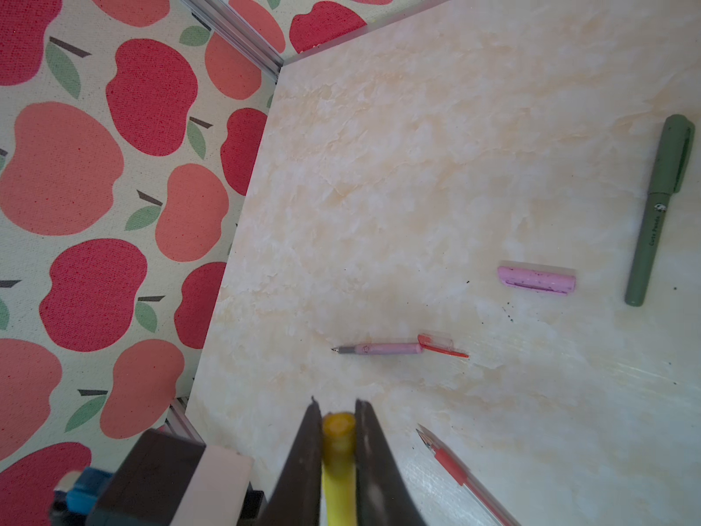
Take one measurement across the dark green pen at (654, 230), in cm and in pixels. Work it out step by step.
True size ≈ 13.8 cm
Edge pixels: (636, 306), (682, 115)
Size in the image = √((682 − 636)² + (306 − 115)²) = 196 px
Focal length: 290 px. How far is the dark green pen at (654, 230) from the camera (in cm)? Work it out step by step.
Depth = focal length × true size ÷ size in the image = 290 × 13.8 ÷ 196 = 20.4 cm
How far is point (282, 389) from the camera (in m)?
0.43
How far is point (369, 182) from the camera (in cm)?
41.3
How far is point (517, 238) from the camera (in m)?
0.28
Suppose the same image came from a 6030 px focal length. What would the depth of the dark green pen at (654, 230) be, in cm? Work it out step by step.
Depth = focal length × true size ÷ size in the image = 6030 × 13.8 ÷ 196 = 424.6 cm
